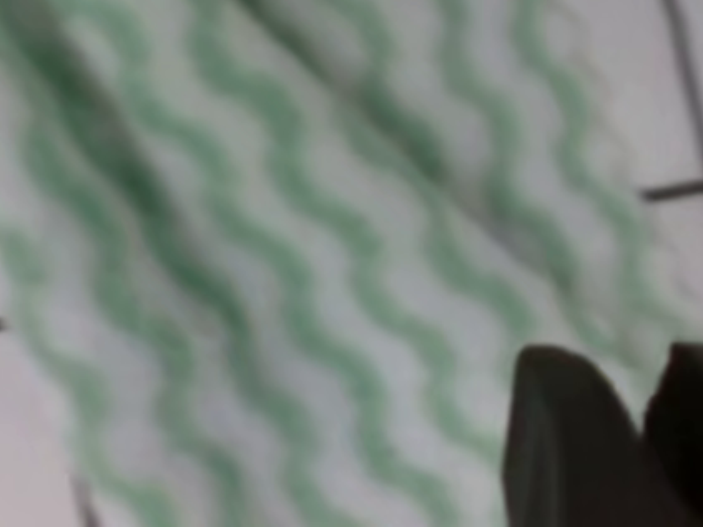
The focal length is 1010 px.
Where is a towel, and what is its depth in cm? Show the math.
Position in the image: (245, 162)
Edge pixels: (5, 270), (564, 4)
Apparent size = √((564 − 5)² + (270 − 4)²) = 619 px
True size ≈ 12.0 cm
Distance = focal length × true size / apparent size = 1010 × 12.0 / 619 = 19.6 cm
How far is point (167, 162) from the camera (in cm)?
19.2
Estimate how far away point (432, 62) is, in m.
0.200
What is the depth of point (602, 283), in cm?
20.1
